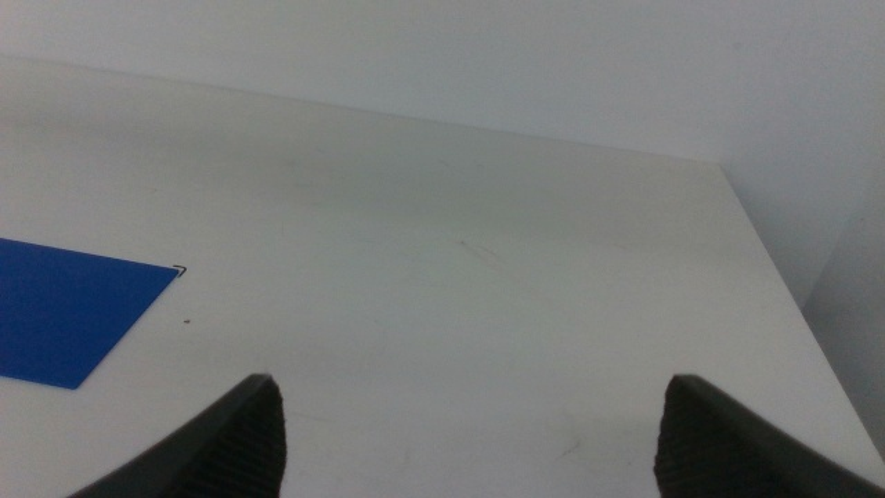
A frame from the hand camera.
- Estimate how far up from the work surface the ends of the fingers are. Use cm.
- 15.5 centimeters
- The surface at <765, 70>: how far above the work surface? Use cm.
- 9.7 centimeters
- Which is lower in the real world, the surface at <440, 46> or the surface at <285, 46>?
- the surface at <285, 46>
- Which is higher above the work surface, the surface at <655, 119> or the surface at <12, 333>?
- the surface at <655, 119>
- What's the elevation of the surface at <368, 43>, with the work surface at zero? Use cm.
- 6.9 centimeters
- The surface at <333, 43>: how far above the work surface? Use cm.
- 6.4 centimeters
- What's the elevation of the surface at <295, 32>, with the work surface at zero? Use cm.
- 6.8 centimeters
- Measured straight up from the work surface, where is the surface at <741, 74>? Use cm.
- 9.1 centimeters
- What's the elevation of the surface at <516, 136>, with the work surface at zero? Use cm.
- 0.0 centimeters
